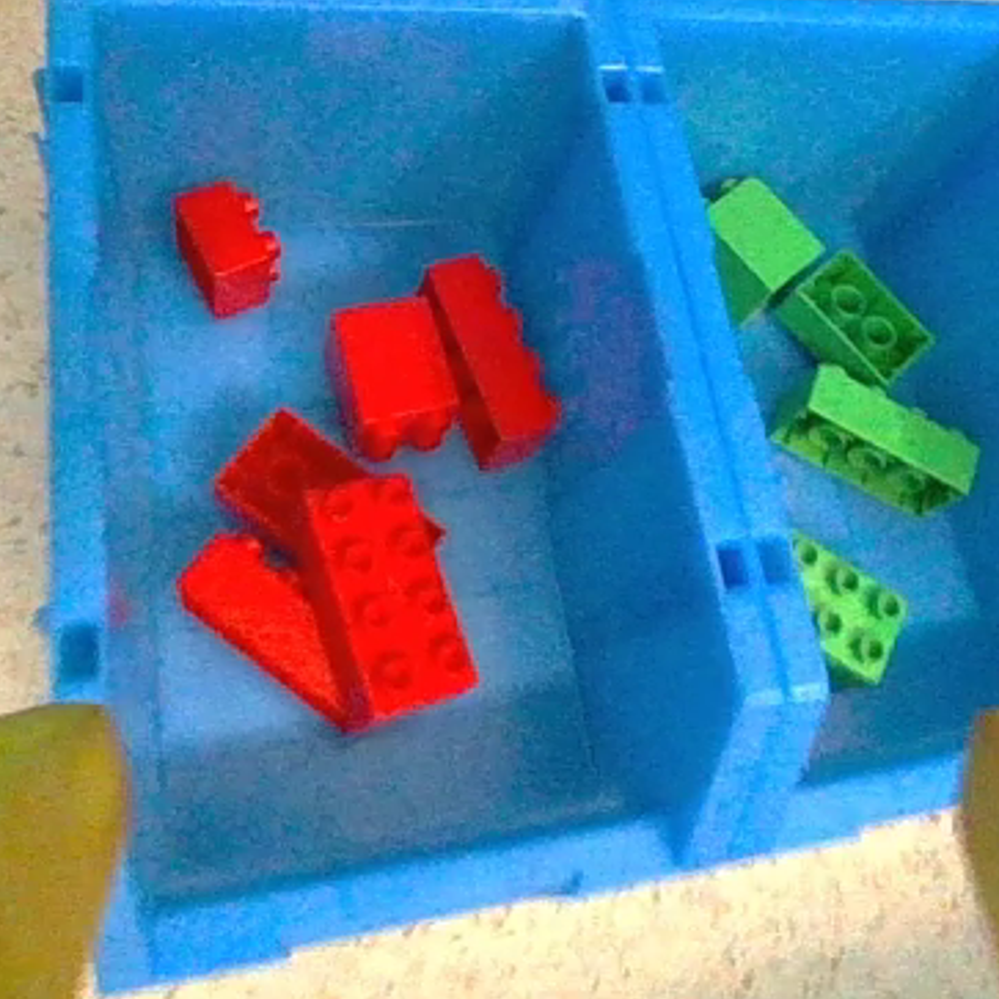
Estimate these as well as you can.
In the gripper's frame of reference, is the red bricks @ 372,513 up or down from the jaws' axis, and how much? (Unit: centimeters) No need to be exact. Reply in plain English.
The TCP, moving up or down in the gripper's own frame to center on the red bricks @ 372,513, needs to go 10 centimeters down.
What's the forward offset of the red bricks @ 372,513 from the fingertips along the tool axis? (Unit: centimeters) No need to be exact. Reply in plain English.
Along the gripper's pointing direction, the red bricks @ 372,513 lies ahead of the fingertips by 18 centimeters.
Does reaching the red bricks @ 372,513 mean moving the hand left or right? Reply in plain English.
The red bricks @ 372,513 is positioned to the gripper's left.
